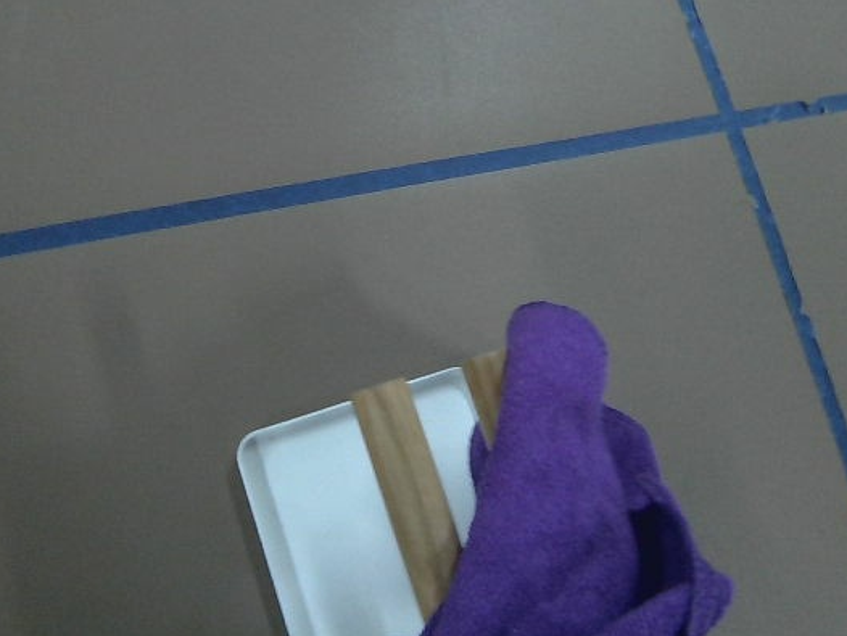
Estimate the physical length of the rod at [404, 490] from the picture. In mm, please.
Looks like 62 mm.
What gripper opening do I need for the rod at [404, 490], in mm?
17 mm or so.
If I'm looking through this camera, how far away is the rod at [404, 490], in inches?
8.6 in, roughly.
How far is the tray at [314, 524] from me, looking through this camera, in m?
It's roughly 0.304 m from the lens.
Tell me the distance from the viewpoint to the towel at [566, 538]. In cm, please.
It's 19.6 cm away.
